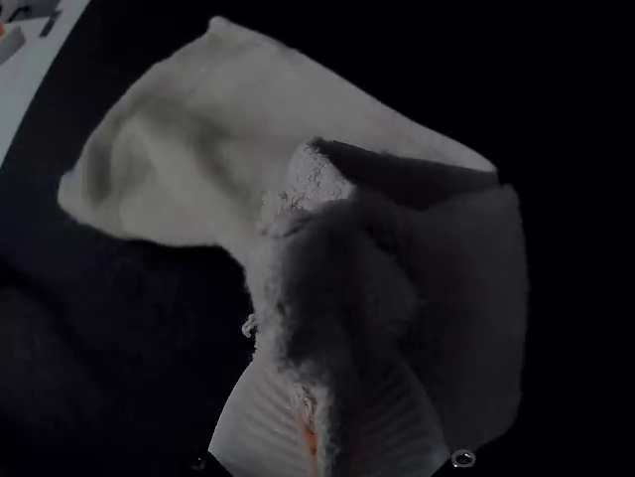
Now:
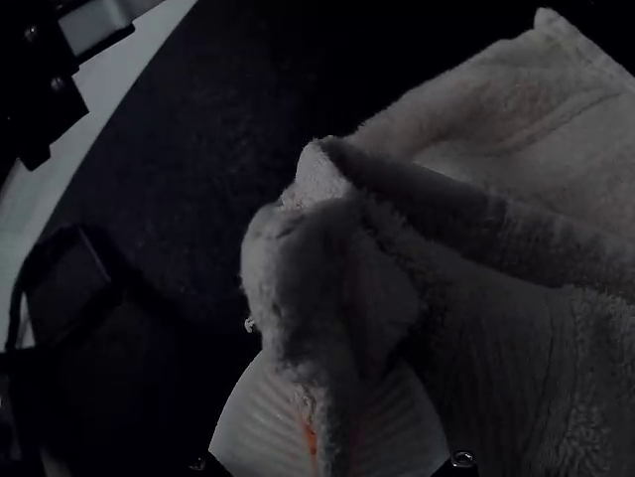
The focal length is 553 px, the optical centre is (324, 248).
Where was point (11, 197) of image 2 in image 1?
out of view
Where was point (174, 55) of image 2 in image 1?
[31, 125]
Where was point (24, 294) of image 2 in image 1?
out of view
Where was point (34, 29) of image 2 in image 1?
out of view
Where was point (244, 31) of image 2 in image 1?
[70, 95]
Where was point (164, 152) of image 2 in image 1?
[29, 188]
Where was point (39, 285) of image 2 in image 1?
out of view
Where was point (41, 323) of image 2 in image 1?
out of view
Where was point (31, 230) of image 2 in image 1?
out of view
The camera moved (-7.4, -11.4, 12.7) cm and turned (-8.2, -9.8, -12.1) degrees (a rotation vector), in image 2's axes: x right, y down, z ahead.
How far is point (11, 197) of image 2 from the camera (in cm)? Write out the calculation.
In image 1: out of view, so can't triangulate
Depth by eye ≈ 62.0 cm
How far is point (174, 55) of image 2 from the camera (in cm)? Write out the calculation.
In image 1: (31, 125)
Lens distortion: too large to triangulate
Depth by eye ≈ 41.2 cm
